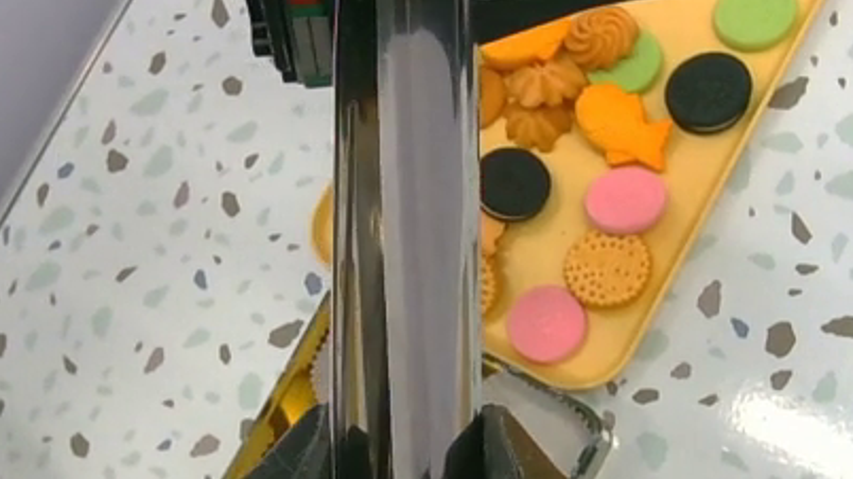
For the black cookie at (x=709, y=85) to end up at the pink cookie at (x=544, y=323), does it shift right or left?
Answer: Left
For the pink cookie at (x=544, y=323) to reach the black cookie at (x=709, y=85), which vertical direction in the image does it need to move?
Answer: Up
